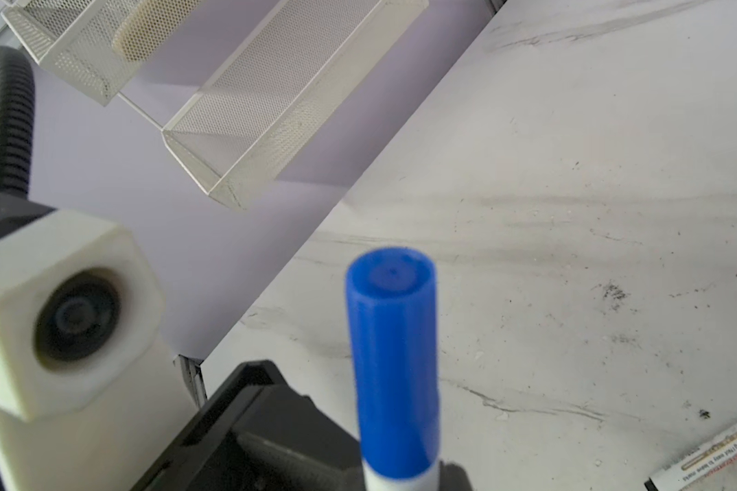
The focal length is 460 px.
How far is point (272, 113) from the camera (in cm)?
58.9
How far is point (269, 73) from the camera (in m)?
0.578
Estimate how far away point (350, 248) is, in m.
0.602
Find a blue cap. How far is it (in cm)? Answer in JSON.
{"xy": [387, 310], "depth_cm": 6.0}
